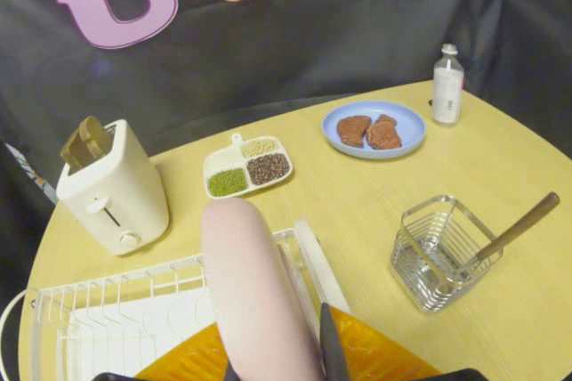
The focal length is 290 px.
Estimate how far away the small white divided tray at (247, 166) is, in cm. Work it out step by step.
True size ≈ 16.8 cm
Edge pixels: (203, 176), (284, 149)
Size in pixels = √((284 − 203)² + (176 − 149)²) = 85 px
Depth = focal length × true size ÷ size in pixels = 290 × 16.8 ÷ 85 = 57.3 cm
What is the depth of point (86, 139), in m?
0.363
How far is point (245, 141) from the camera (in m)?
0.607
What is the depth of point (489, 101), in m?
0.876
